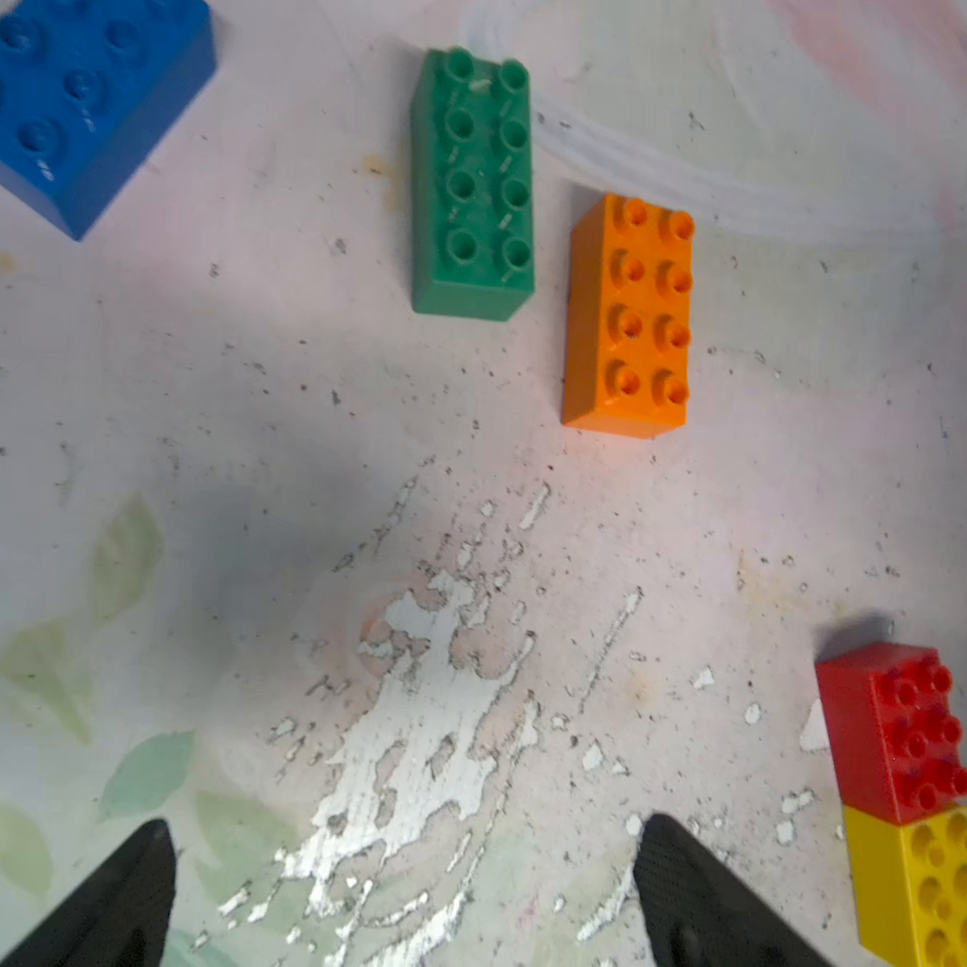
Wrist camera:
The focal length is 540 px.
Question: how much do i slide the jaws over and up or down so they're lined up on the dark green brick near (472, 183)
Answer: Right 1.8 cm, then up 9.7 cm.

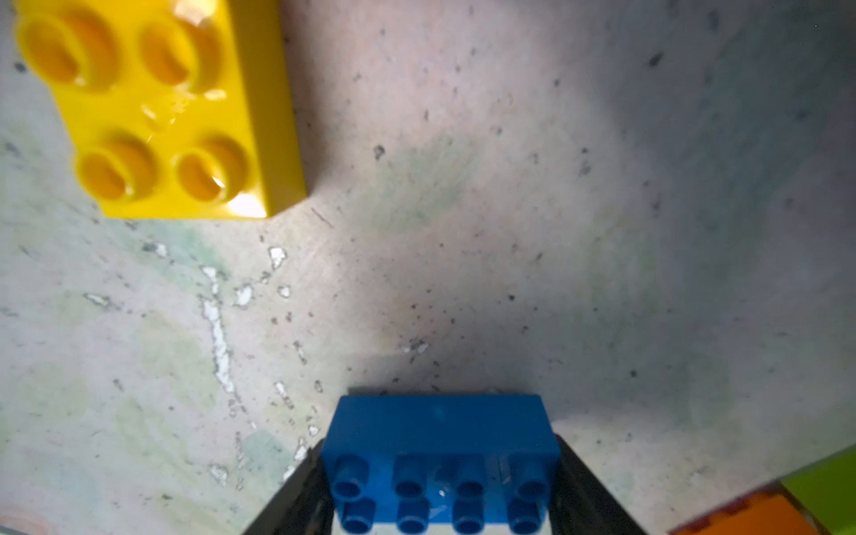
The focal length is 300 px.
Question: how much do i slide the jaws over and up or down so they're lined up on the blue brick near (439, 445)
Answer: Right 0.2 cm, then up 1.5 cm.

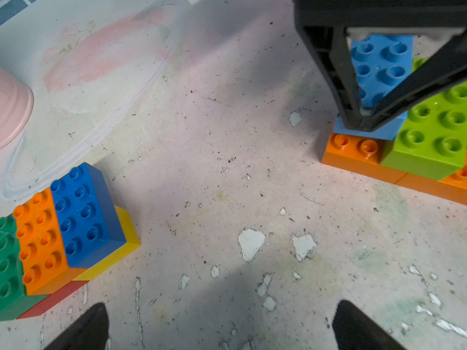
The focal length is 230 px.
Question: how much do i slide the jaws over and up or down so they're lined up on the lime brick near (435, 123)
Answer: Right 11.4 cm, then up 5.4 cm.

